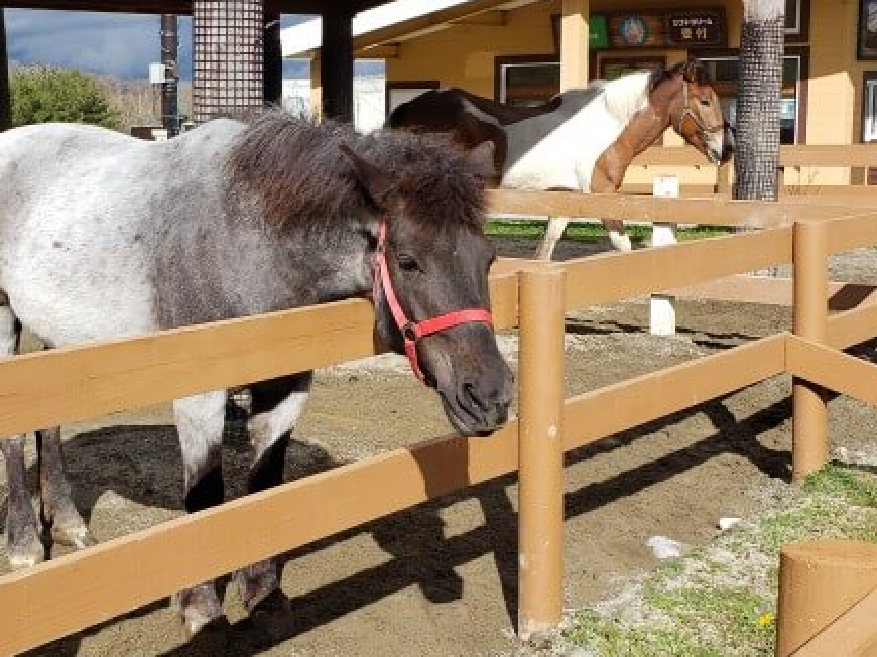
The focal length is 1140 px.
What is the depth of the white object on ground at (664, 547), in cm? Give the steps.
Edges: (646, 543), (682, 554)
Actual size ≈ 14.7 cm
Size in pixels = √((682 − 646)² + (554 − 543)²) = 38 px
Distance from the camera = focal length × actual size ÷ size in pixels = 1140 × 14.7 ÷ 38 = 441.0 cm
